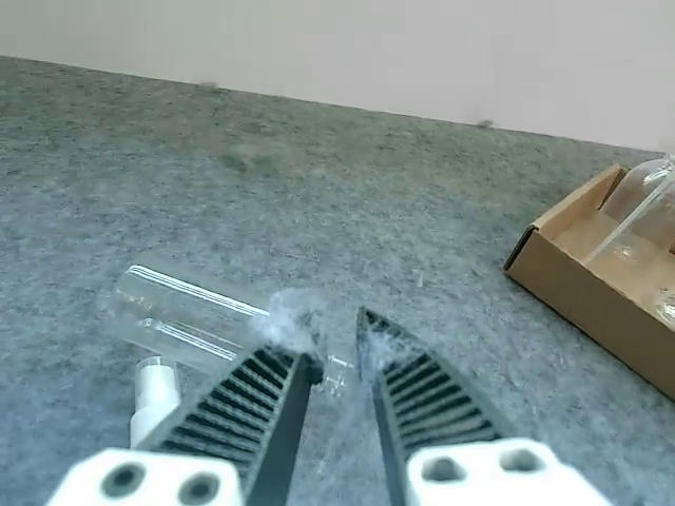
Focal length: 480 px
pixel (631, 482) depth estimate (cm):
22.4
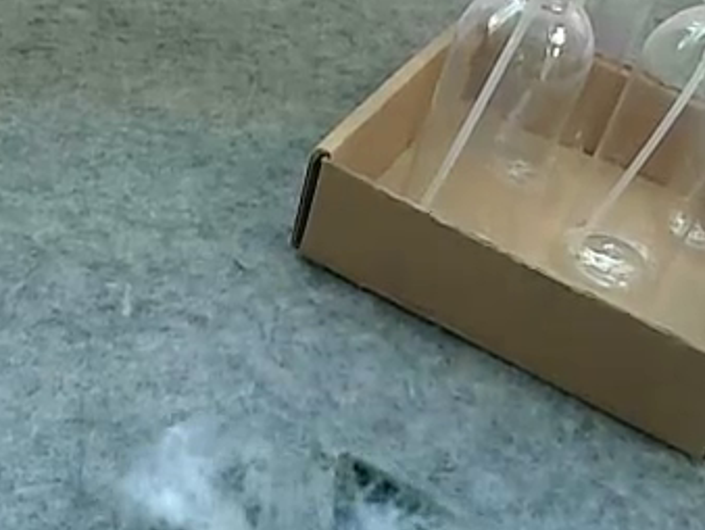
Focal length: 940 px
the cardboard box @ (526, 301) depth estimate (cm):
28.7
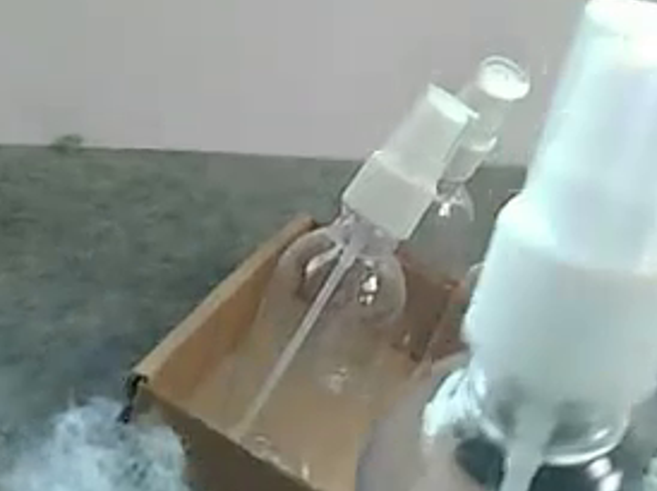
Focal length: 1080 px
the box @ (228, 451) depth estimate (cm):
32.5
